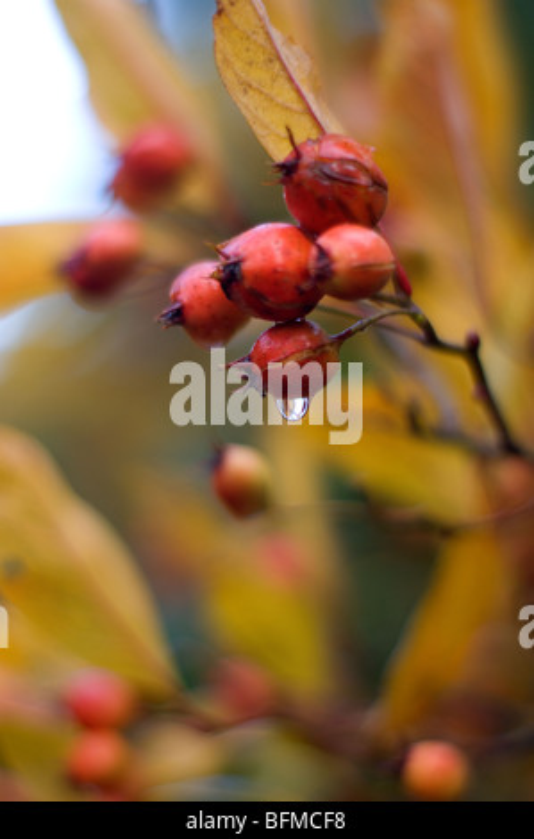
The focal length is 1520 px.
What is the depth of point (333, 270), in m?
0.124
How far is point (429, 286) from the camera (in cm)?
20.3
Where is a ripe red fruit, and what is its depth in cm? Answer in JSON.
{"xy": [333, 182], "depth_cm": 12.7}
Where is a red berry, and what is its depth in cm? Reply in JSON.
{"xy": [270, 272], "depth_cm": 12.5}
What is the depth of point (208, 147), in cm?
20.4
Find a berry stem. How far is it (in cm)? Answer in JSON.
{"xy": [447, 348], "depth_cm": 14.2}
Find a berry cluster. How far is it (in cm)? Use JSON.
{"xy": [293, 257], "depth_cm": 12.7}
